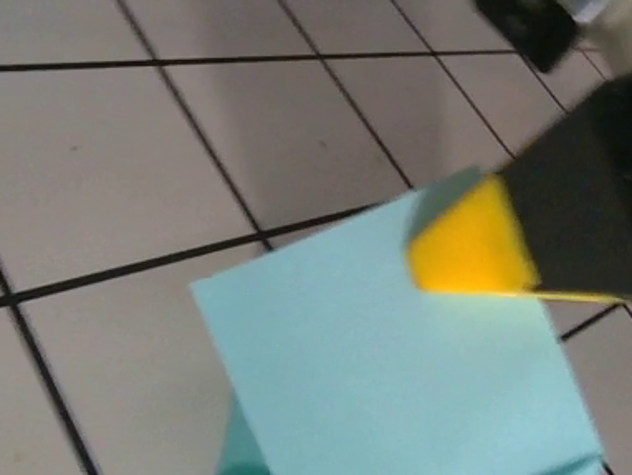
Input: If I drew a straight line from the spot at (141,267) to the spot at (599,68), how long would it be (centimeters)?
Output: 46.8
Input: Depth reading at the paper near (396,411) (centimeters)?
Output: 18.9
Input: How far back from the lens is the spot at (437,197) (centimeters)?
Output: 20.7
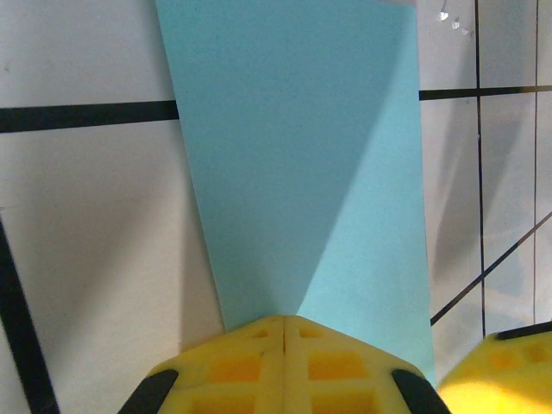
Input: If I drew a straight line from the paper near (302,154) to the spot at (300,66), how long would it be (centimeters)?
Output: 2.4
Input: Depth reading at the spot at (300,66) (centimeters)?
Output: 9.4
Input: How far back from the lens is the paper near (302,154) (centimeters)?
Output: 9.7
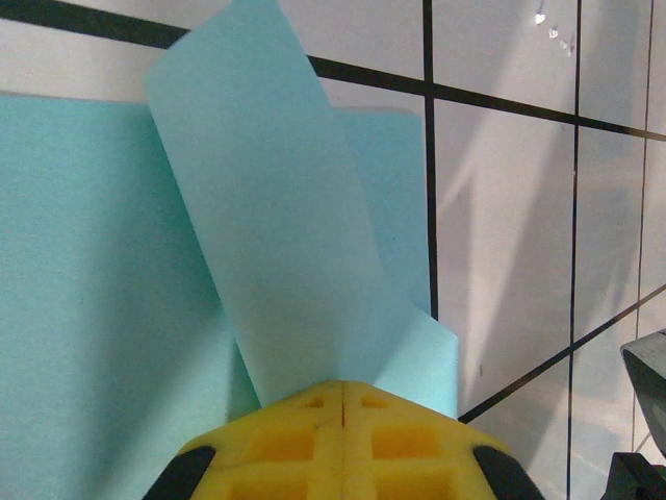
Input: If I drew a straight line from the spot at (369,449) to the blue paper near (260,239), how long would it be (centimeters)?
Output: 4.0
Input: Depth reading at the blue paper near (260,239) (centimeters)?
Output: 7.4
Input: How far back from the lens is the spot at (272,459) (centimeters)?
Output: 7.1
